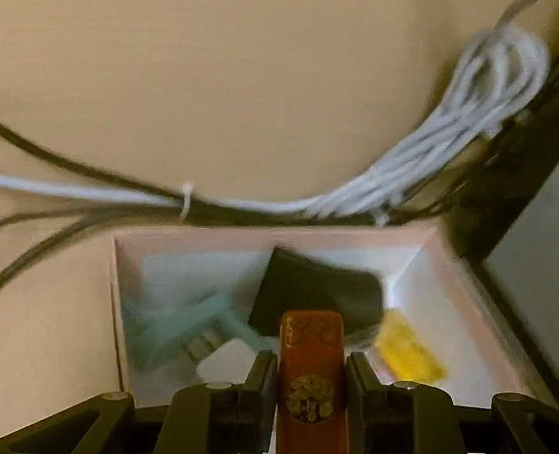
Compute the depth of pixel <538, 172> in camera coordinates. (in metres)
~0.288m

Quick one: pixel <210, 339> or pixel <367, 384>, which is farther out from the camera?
pixel <210, 339>

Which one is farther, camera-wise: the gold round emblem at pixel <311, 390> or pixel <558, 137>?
pixel <558, 137>

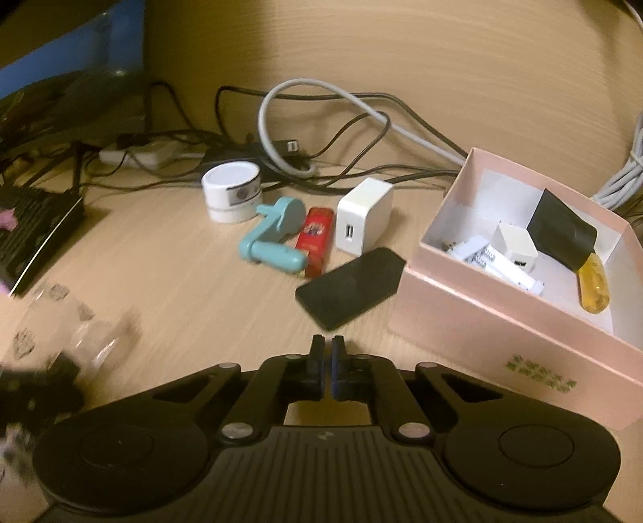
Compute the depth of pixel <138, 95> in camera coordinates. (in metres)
~0.193m

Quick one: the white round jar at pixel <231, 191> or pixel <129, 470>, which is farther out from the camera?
the white round jar at pixel <231, 191>

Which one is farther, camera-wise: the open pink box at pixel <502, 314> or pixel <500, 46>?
pixel <500, 46>

